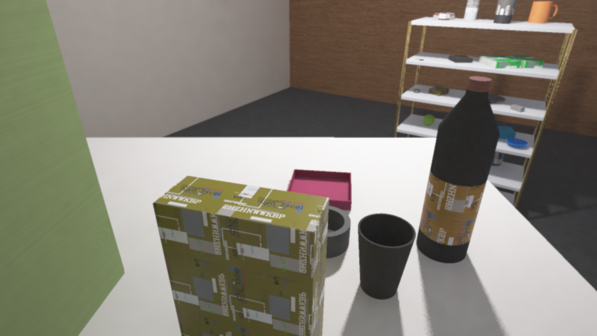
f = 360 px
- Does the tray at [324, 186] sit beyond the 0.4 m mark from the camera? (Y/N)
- Y.
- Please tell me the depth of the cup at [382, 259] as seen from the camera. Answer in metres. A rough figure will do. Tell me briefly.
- Around 0.50 m.
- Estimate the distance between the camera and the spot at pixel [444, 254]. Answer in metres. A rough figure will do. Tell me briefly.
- Looks like 0.61 m.
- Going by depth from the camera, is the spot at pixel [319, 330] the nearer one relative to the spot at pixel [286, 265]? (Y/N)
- N.
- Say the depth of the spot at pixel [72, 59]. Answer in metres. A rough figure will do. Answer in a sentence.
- It's about 2.30 m away.
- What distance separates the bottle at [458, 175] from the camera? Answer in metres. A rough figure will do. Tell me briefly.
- 0.55 m, roughly.
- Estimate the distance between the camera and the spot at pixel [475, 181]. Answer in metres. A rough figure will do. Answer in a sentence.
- It's roughly 0.55 m from the lens.
